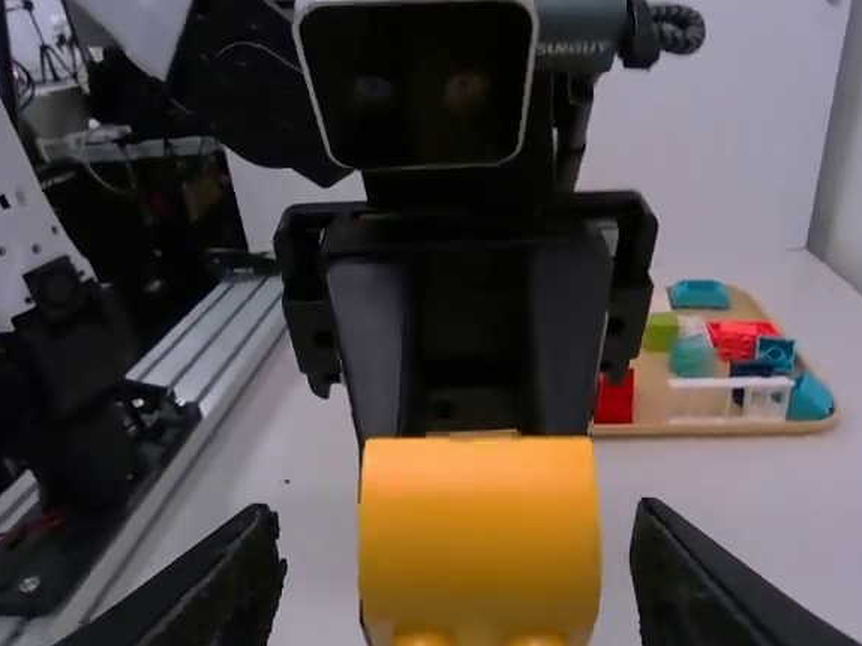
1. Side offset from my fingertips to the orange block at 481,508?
right: 3 mm
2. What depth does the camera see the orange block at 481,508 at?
76 mm
